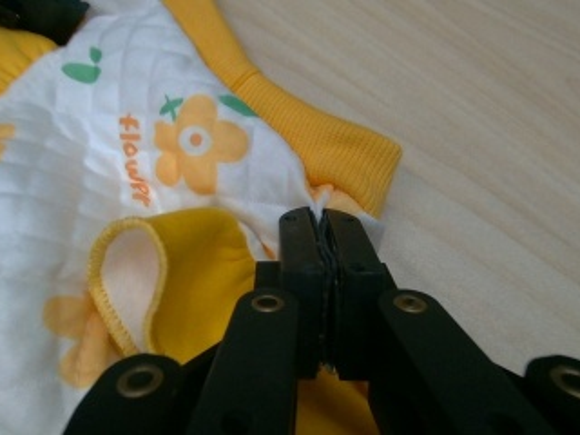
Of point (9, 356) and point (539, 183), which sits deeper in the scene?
point (539, 183)
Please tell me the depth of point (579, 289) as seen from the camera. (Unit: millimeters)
120
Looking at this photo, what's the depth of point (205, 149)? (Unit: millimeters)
96
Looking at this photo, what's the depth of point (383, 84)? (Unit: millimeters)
145
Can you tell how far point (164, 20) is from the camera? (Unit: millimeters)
123
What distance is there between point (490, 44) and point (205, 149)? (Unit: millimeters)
122
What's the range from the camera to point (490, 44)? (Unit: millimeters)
151
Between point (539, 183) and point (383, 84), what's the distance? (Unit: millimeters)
63
